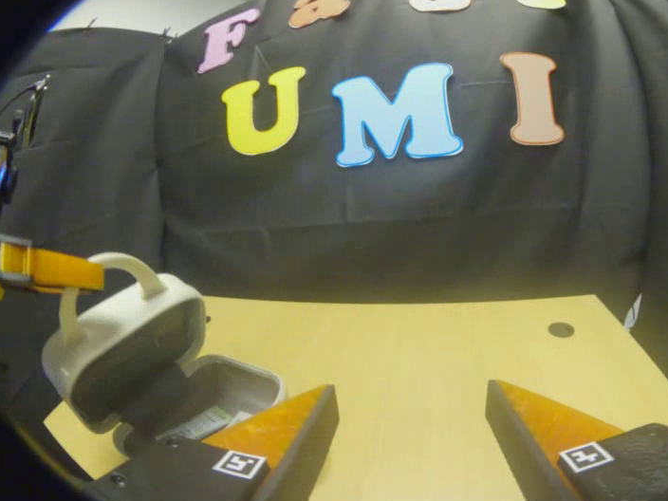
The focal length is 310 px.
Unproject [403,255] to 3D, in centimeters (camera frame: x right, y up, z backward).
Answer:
(17.9, -1.5, -76.2)

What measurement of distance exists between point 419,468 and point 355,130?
2.600 ft

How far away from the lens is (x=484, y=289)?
27.58 inches

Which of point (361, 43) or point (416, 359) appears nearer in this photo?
point (416, 359)

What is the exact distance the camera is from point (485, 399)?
13.06 inches

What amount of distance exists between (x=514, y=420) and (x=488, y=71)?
0.788m

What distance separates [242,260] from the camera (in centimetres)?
97.9

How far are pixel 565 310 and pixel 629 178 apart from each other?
432 mm

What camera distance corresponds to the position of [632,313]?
51.3 centimetres

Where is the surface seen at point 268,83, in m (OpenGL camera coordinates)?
(-0.239, 0.569, -0.784)

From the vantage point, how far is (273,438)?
0.302ft

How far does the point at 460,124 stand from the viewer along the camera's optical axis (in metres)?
0.612

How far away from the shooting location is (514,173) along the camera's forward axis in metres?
0.592

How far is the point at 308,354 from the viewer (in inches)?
20.95

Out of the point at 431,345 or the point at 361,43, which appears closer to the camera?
the point at 431,345

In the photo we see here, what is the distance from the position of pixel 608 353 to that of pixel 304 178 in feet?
2.762

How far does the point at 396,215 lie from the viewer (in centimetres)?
74.1

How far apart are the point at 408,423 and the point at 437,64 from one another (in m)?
0.845

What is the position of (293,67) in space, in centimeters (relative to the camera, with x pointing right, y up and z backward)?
(-16.1, 60.5, -73.9)

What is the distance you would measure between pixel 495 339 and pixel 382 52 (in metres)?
0.820

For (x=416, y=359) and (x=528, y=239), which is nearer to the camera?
(x=416, y=359)
